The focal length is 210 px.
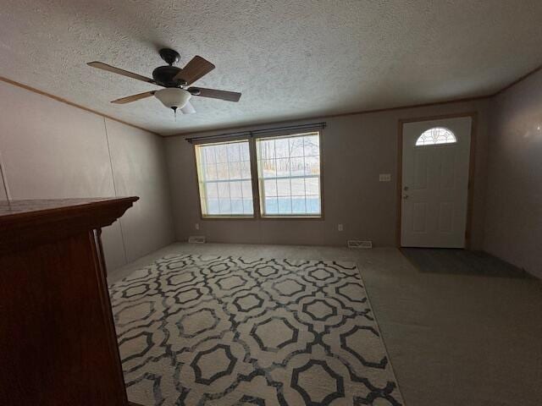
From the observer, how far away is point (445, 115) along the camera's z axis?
3.02 meters

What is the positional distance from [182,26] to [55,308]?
1.76 metres

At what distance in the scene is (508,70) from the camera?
219 cm

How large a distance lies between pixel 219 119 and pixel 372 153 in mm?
2500

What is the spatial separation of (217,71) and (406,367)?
2.77 meters

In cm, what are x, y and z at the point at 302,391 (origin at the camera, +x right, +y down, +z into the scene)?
(19, 111, 124)

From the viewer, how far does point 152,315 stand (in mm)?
1968

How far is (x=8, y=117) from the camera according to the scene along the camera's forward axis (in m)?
2.07

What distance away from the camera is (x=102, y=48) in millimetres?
1622

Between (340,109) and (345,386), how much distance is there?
324cm

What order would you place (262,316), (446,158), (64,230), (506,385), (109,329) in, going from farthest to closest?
(446,158)
(262,316)
(506,385)
(109,329)
(64,230)

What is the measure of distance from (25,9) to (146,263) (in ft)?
9.56

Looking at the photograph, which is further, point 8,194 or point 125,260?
point 125,260

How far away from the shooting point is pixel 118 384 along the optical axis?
0.59 m

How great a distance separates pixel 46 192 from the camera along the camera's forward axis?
2357mm

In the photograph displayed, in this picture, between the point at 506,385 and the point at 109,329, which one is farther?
the point at 506,385

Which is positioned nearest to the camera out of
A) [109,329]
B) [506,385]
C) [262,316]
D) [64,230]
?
[64,230]

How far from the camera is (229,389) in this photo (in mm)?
1264

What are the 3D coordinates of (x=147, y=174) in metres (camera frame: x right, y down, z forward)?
(-2.21, -0.51, 3.77)

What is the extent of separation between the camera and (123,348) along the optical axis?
1.59 metres

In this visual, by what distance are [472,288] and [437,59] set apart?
2269mm

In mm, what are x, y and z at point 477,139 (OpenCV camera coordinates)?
(2910, -890, 2971)

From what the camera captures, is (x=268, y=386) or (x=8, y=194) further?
(x=8, y=194)
